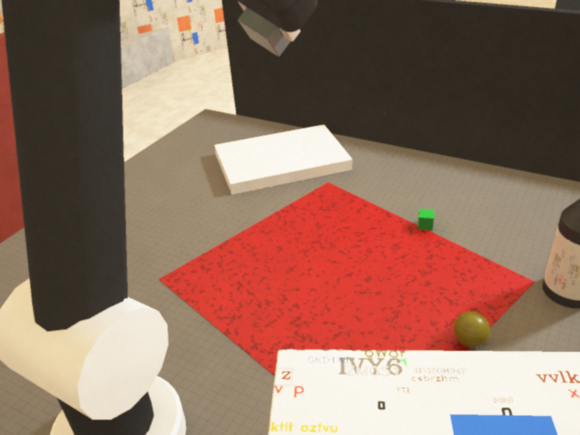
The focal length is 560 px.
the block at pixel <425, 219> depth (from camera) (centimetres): 86.7
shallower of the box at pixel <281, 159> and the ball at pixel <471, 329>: ball
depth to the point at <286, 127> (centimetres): 120.6
